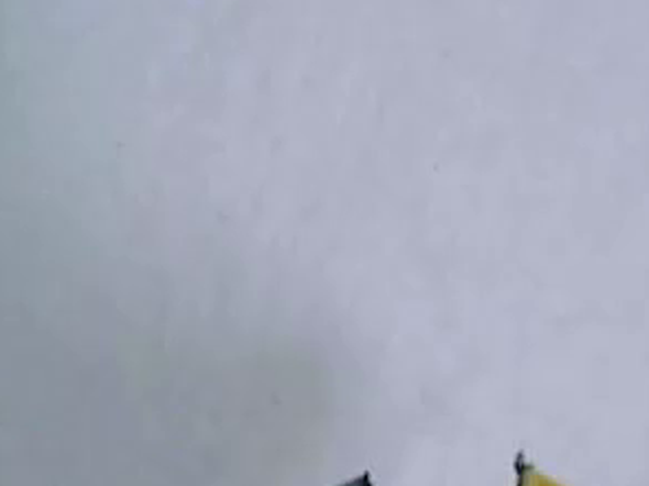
Range to the point at (493, 71)? (in centimeters)
=> 18.6 centimeters, roughly.
Tell me: the point at (84, 25) or the point at (493, 484), which is nearer the camera?
=> The point at (493, 484) is closer to the camera.
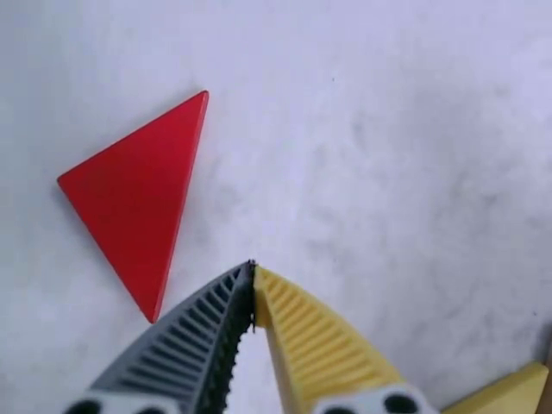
Range to the point at (319, 149)? (in centimeters)
=> 16.1 centimeters, roughly.
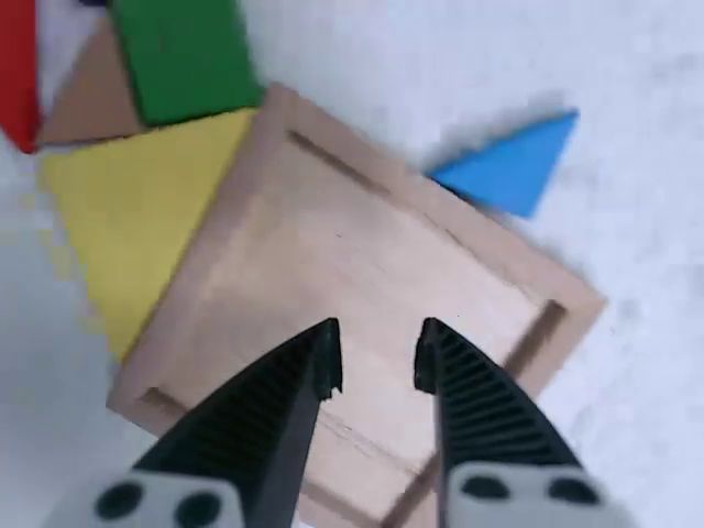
Range to the point at (312, 198)? (in centimeters)
=> 15.4 centimeters, roughly.
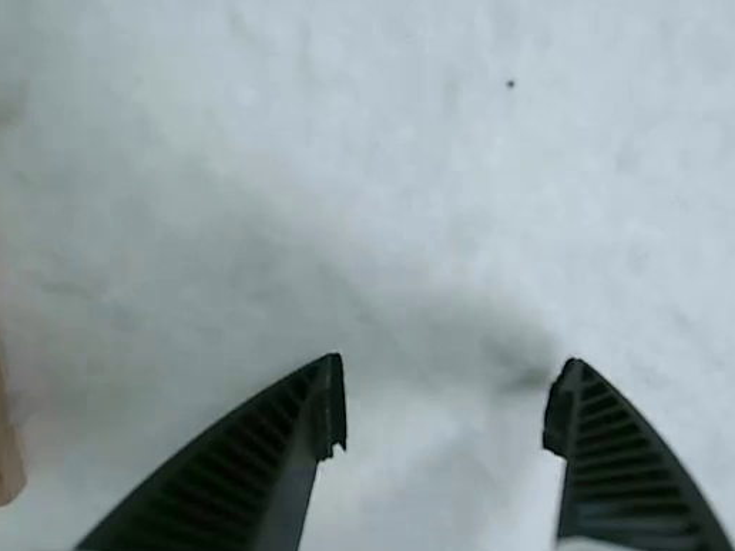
Range to the point at (168, 19)? (in centimeters)
=> 10.7 centimeters, roughly.
